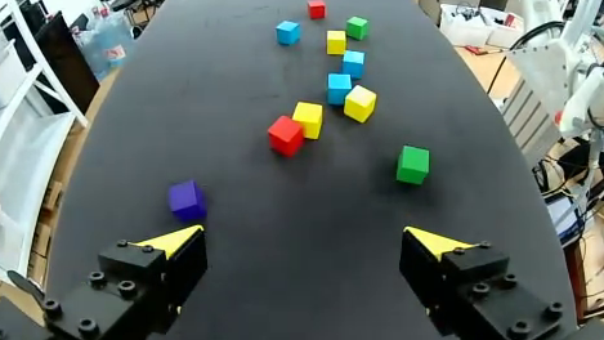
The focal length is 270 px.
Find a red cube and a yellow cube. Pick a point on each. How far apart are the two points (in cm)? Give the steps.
Red cube: at (285, 133), depth: about 30.5 cm
Yellow cube: at (308, 113), depth: about 32.2 cm
Difference in the image plane: about 3.5 cm
Depth difference = 32.2 - 30.5 = 1.7 cm
Total distance = sqrt(difference in the image plane^2 + depth difference^2) = sqrt(3.5^2 + 1.7^2) = 3.9 cm
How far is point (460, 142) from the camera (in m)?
0.322
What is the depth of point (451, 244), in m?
0.083
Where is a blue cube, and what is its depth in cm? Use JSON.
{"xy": [339, 84], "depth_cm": 35.3}
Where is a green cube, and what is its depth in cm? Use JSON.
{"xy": [414, 159], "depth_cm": 27.6}
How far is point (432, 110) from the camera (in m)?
0.359
